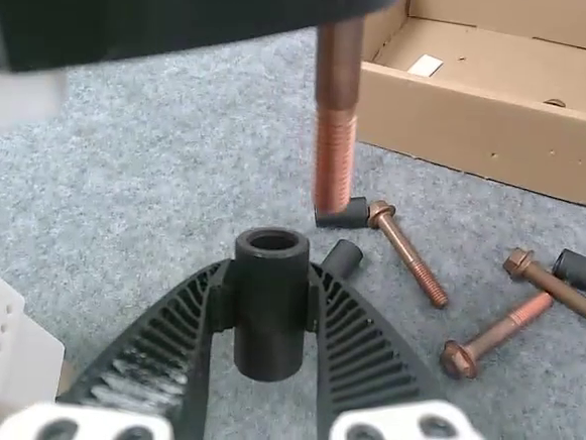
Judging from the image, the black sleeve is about 0.042 m long.
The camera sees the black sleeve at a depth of 0.112 m.
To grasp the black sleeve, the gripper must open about 0.022 m.
